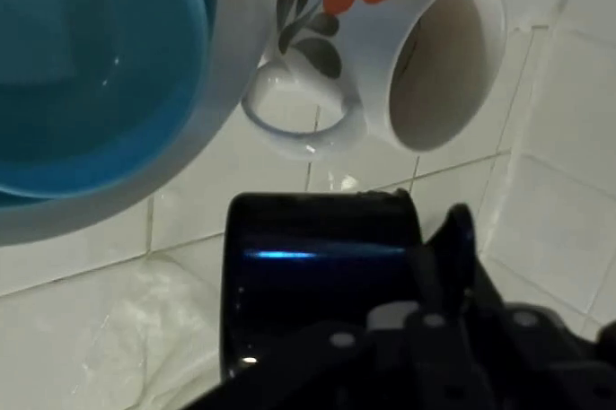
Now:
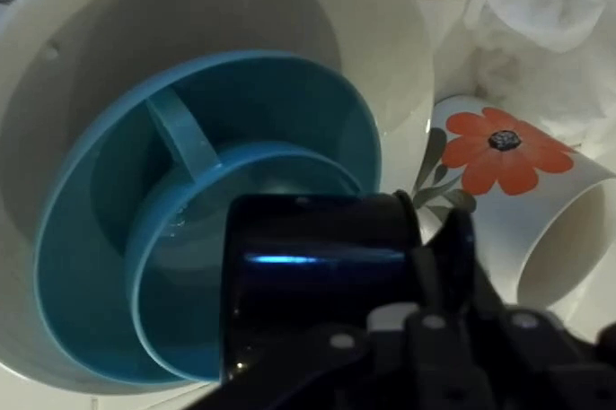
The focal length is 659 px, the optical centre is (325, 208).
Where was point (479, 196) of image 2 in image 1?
[342, 14]
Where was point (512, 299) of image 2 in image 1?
[385, 124]
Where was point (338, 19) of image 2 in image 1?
out of view
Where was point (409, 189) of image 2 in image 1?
[268, 21]
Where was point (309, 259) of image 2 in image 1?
moved
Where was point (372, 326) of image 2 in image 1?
on the gripper
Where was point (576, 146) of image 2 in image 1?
hidden
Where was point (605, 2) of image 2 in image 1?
out of view
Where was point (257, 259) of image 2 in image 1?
moved
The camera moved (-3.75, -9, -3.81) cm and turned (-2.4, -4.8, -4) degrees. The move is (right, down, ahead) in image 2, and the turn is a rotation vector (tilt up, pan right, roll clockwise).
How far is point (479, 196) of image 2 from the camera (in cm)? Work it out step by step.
In image 1: (342, 14)
Lens distortion: small
Without the rotation = (342, 14) rotated by (2.4, 4.8, 4) degrees = (413, -14)
Shift in y = -14 - 196 = -210 px
Pixels from centre = -14 - 208 = -222 px
Depth = (focal length × move down - pixels from centre × move ahead) / shift = (659 × (-9) - (-222) × (-3.81)) / (-210) = (-5931 - 845.82) / (-210) = -6776.82 / (-210) = 32.3 cm
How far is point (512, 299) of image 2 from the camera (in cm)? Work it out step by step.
In image 1: (385, 124)
Lens distortion: small
Without the rotation = (385, 124) rotated by (2.4, 4.8, 4) degrees = (449, 101)
Shift in y = 101 - 299 = -198 px
Pixels from centre = 101 - 208 = -107 px
Depth = (focal length × move down - pixels from centre × move ahead) / shift = (659 × (-9) - (-107) × (-3.81)) / (-198) = (-5931 - 407.67) / (-198) = -6338.67 / (-198) = 32.0 cm
